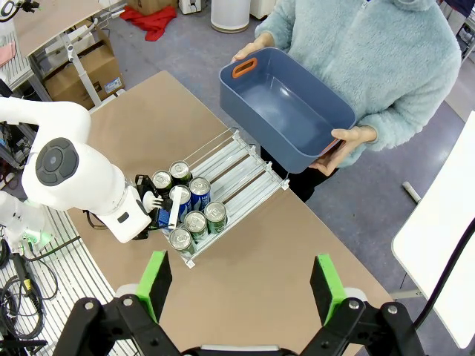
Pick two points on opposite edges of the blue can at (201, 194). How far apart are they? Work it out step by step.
Physical size ≈ 4.8 cm
Opposite edges: (191, 194), (210, 194)
Size in pixels = 210 - 191 = 19 px
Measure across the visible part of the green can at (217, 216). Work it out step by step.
Physical size ≈ 4.5 cm
Opposite edges: (207, 219), (225, 214)
Size in pixels = √((225 - 207)² + (219 - 214)²) = 19 px
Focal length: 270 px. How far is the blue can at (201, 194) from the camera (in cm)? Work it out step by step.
Distance from the camera = focal length × physical size / size in pixels = 270 × 4.8 / 19 = 68.2 cm
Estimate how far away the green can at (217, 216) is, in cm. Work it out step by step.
Distance from the camera = focal length × physical size / size in pixels = 270 × 4.5 / 19 = 63.9 cm
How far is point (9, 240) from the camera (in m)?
0.722
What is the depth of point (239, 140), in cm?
86.0
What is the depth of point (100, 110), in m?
0.900
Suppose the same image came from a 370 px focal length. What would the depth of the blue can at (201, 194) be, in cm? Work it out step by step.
Distance from the camera = focal length × physical size / size in pixels = 370 × 4.8 / 19 = 93.5 cm
